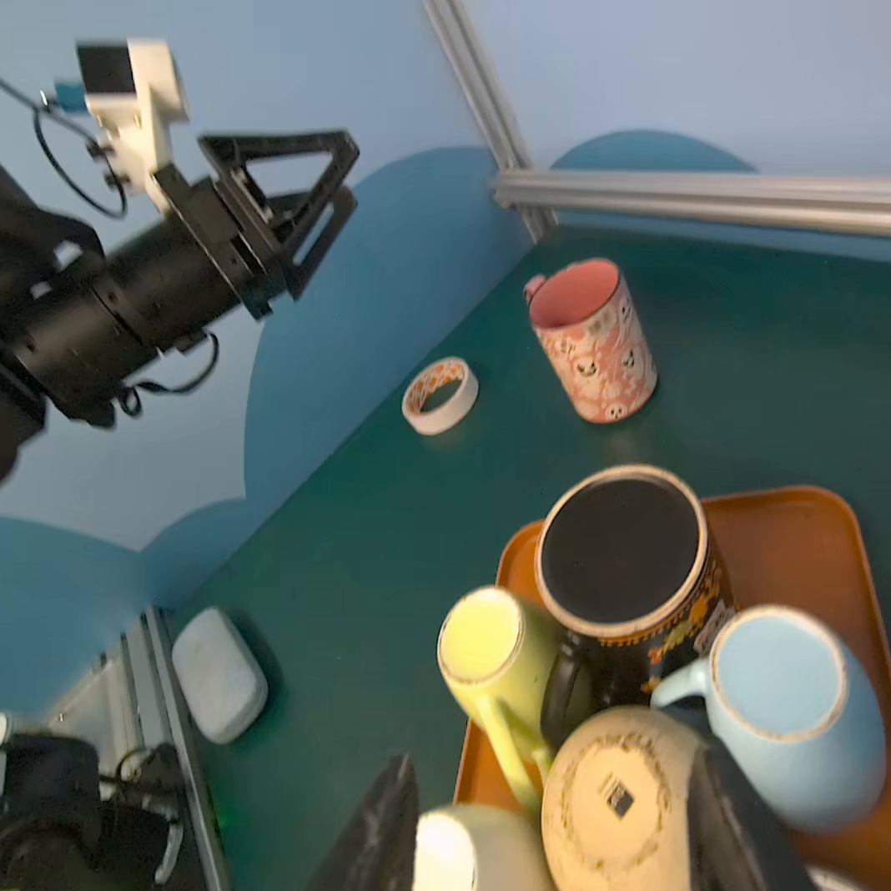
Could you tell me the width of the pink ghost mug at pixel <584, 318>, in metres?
0.081 meters

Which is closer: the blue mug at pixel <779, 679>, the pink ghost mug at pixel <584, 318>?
the blue mug

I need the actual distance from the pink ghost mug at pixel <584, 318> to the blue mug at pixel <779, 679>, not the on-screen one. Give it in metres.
0.309 meters

